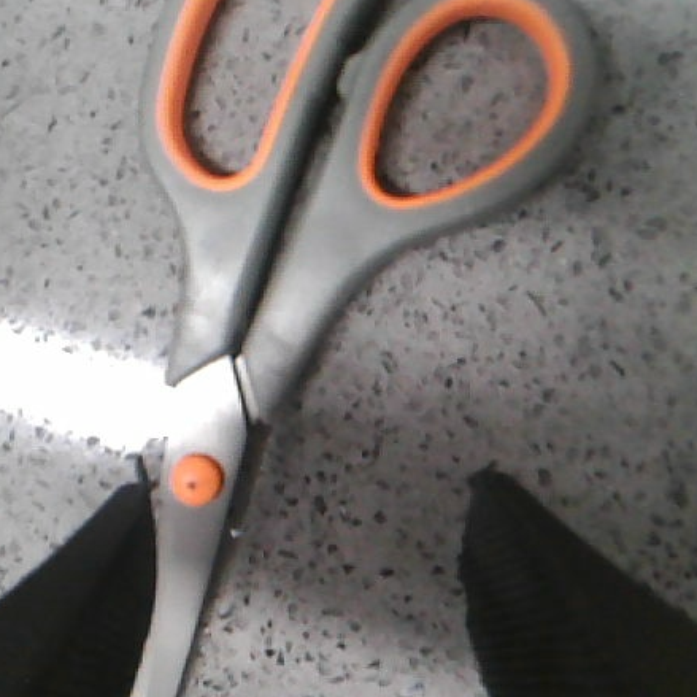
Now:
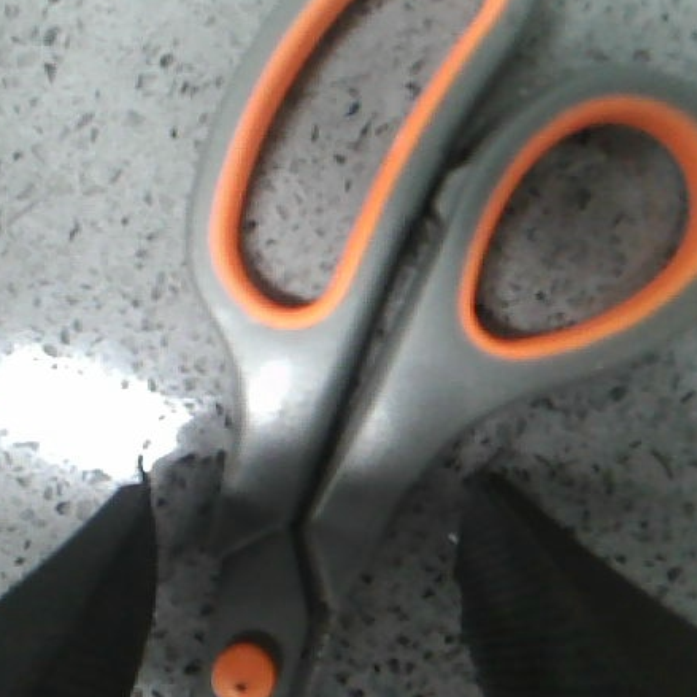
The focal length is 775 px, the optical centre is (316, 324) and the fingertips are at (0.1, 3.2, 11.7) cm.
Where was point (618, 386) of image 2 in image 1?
[499, 239]
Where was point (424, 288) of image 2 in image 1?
[332, 152]
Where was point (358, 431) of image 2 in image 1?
[282, 276]
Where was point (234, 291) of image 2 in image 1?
[177, 160]
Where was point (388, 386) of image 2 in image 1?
[304, 233]
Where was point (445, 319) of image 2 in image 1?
[350, 178]
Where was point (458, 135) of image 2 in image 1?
[360, 31]
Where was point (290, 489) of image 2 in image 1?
[228, 326]
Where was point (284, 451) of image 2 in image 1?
[222, 294]
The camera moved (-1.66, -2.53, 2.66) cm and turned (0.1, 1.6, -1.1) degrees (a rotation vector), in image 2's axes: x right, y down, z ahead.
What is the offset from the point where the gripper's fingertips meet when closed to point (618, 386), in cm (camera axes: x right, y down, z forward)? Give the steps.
In image 1: (499, 239)
Lens distortion: small
Without the rotation = (499, 239) rotated by (-0.1, -1.6, 1.1) degrees = (478, 244)
Parallax in y = 244 - 386 = -142 px
Pixels from centre = 244 - 324 = -80 px
Depth = (focal length · move down - pixels from centre · move ahead) / parallax = (775 · (-2.53) - (-80) · 2.66) / (-142) = (-1960.75 - (-212.8)) / (-142) = -1747.95 / (-142) = 12.3 cm
Right of the camera = (x - centre x) · depth / focal length = (618 - 316) · 12.3 / 775 = 4.8 cm
Down from the camera = (y - centre y) · depth / focal length = (386 - 324) · 12.3 / 775 = 1.0 cm
From the fingertips = (right, down, depth) - fingertips = (4.8, 1.0, 12.3) - (0.1, 3.2, 11.7) = (4.7, -2.2, 0.6) cm
Is that point where the fingertips would close? maybe
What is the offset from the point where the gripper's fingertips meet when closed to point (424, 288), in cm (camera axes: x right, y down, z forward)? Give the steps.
In image 1: (332, 152)
Lens distortion: small
Without the rotation = (332, 152) rotated by (-0.1, -1.6, 1.1) degrees = (314, 154)
Parallax in y = 154 - 288 = -134 px
Pixels from centre = 154 - 324 = -170 px
Depth = (focal length · move down - pixels from centre · move ahead) / parallax = (775 · (-2.53) - (-170) · 2.66) / (-134) = (-1960.75 - (-452.2)) / (-134) = -1508.55 / (-134) = 11.3 cm
Right of the camera = (x - centre x) · depth / focal length = (424 - 316) · 11.3 / 775 = 1.6 cm
Down from the camera = (y - centre y) · depth / focal length = (288 - 324) · 11.3 / 775 = -0.5 cm
From the fingertips = (right, down, depth) - fingertips = (1.6, -0.5, 11.3) - (0.1, 3.2, 11.7) = (1.5, -3.7, -0.4) cm
Is that point where the fingertips would close? no
